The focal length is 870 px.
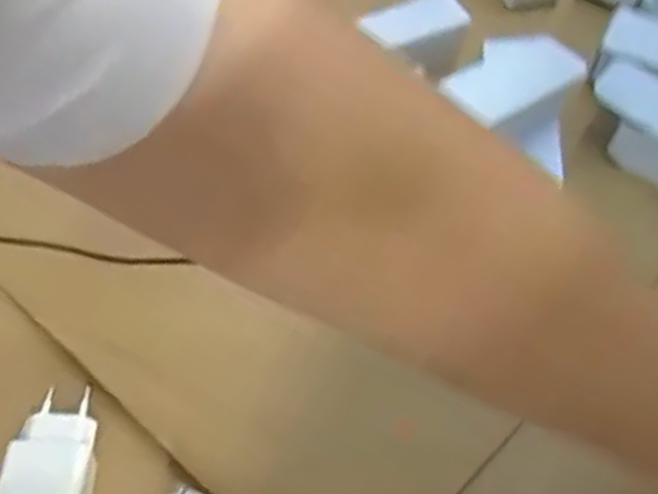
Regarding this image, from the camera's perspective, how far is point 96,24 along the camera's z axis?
188 millimetres

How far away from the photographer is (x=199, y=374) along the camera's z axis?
0.445 metres

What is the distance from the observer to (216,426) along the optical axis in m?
0.444

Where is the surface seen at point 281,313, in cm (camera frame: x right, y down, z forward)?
(-2.3, 3.3, 42.8)

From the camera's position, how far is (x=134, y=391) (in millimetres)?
454

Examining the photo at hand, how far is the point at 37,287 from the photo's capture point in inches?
18.55

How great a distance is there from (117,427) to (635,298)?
0.279m

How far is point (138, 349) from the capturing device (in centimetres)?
45.2

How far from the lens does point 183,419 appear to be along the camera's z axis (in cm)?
44.8

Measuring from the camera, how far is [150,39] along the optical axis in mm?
192

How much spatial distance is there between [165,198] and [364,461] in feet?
0.739

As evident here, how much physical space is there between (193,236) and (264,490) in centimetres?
22.4

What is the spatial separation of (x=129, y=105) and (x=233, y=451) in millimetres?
285

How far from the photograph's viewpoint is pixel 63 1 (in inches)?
7.31

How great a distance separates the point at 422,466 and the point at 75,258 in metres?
0.208

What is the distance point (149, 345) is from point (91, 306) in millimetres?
38

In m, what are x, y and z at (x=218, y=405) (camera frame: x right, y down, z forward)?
(-0.056, 0.081, 0.444)

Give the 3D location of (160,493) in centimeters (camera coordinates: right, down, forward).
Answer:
(-8.1, 11.9, 41.8)
